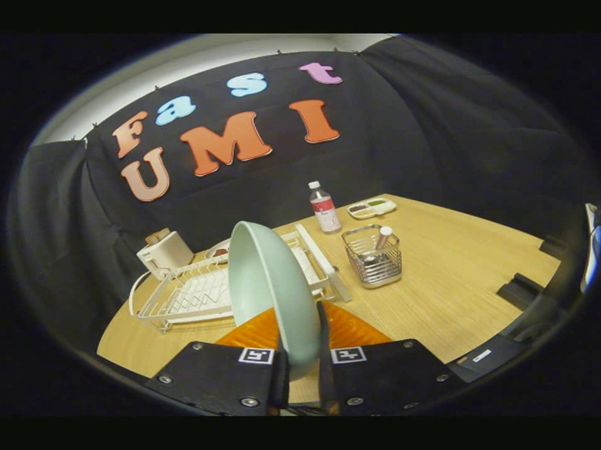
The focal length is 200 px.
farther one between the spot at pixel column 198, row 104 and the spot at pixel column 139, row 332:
the spot at pixel column 198, row 104
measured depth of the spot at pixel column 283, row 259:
11 cm
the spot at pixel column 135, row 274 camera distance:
82 cm
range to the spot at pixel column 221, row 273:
54 cm
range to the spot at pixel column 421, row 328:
20 cm
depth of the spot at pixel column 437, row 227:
43 cm
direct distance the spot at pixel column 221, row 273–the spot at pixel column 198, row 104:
83 cm
